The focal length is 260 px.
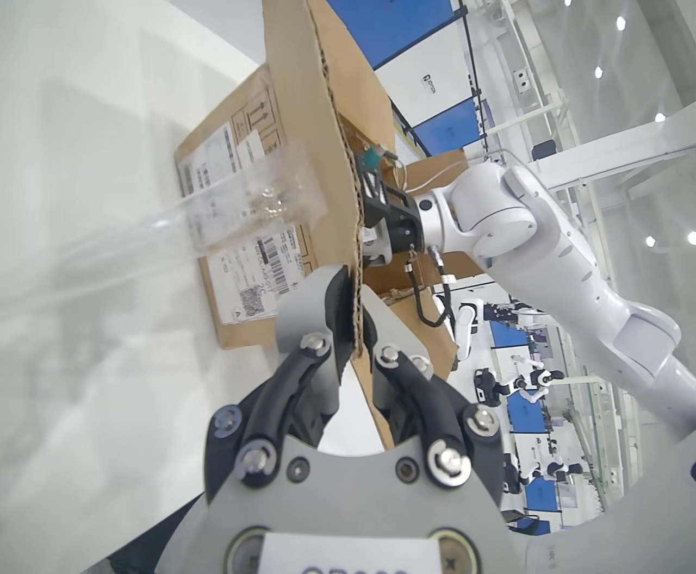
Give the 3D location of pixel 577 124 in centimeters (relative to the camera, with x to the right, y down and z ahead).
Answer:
(503.5, -368.5, 548.3)

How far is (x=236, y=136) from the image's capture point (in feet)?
0.746

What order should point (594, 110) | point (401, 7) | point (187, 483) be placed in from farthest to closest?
point (594, 110)
point (401, 7)
point (187, 483)

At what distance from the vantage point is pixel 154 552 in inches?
7.88

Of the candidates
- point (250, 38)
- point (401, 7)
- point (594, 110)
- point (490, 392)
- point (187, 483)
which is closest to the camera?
point (187, 483)

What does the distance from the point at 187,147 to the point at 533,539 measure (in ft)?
2.340

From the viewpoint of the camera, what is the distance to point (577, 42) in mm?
5053

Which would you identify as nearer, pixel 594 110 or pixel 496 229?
pixel 496 229

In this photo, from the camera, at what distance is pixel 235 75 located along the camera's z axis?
15.51 inches

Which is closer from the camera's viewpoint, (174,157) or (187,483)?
(187,483)

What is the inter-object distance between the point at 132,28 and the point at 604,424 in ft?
32.192

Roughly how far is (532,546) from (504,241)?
45.0 centimetres

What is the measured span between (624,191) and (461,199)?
343.25 inches

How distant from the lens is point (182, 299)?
0.271m

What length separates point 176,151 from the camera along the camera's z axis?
283mm

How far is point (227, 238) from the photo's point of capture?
0.788 ft

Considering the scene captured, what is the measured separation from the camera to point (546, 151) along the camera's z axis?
5.766 meters

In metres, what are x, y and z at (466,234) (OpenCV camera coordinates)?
(0.125, -0.060, 0.293)

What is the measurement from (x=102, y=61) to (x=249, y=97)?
0.614ft

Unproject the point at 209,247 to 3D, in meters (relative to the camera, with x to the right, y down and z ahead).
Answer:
(-0.148, -0.040, 0.259)

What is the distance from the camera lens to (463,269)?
0.392 meters

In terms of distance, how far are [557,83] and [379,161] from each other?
8.334 meters

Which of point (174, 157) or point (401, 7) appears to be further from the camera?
point (401, 7)
